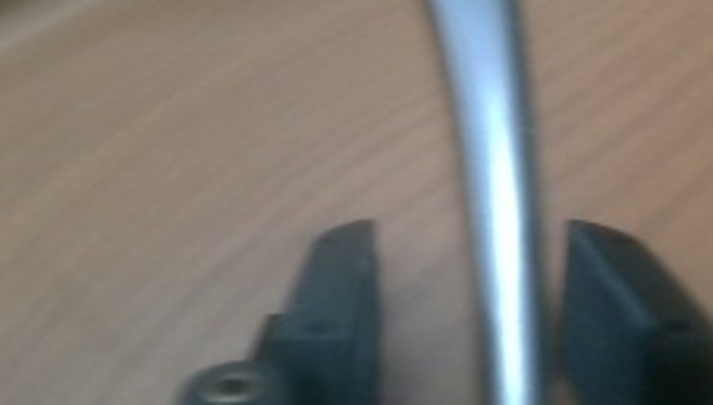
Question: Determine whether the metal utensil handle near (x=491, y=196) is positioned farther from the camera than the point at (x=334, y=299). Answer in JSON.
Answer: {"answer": true}

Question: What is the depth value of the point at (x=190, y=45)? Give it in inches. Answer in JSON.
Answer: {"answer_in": 5}

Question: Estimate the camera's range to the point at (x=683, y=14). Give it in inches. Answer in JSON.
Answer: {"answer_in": 5}

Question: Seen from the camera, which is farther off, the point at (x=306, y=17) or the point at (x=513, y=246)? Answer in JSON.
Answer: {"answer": "point at (x=306, y=17)"}

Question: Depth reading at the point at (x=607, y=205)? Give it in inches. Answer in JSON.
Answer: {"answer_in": 5}

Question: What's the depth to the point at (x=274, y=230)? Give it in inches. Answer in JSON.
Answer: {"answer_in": 5}

